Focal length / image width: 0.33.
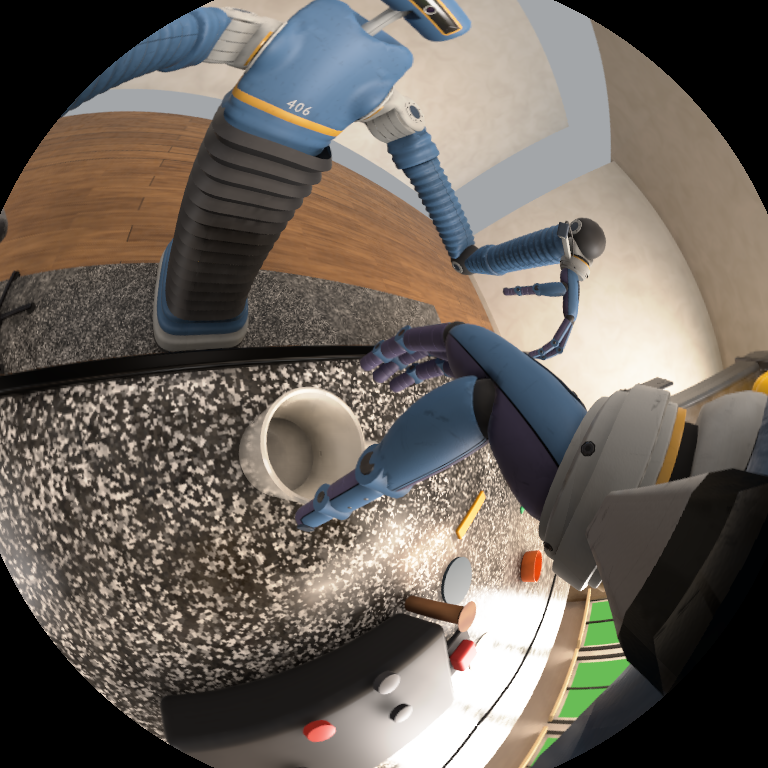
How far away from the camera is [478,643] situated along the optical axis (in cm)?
30.3

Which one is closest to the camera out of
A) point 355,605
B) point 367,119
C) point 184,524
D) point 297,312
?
point 184,524

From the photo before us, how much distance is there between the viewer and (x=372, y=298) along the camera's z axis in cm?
186.8

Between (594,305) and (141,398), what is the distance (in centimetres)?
466.4

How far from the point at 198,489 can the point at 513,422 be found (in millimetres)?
231

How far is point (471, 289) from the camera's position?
409.0 cm

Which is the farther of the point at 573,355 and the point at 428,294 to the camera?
the point at 573,355

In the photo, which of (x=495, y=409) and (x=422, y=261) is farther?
(x=422, y=261)

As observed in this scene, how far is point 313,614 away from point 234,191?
2.364 ft

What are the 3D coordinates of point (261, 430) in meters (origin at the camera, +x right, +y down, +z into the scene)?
(-0.077, 0.029, 0.145)

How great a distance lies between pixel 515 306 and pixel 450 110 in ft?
12.658

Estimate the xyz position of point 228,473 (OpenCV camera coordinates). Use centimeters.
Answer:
(-13.9, 8.0, 18.6)

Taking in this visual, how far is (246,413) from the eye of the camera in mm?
218

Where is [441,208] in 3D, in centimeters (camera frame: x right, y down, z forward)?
(16.5, -50.4, 59.3)

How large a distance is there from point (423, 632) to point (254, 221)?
82.5 centimetres

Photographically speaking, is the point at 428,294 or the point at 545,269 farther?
the point at 545,269

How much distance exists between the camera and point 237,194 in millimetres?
372

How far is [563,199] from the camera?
2.790 meters

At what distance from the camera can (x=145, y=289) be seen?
0.725 m

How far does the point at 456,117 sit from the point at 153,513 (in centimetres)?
565.3

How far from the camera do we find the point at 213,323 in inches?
31.09

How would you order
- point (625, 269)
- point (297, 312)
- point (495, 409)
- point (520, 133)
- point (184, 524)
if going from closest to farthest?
point (495, 409) < point (184, 524) < point (297, 312) < point (625, 269) < point (520, 133)

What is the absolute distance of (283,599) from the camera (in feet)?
0.550
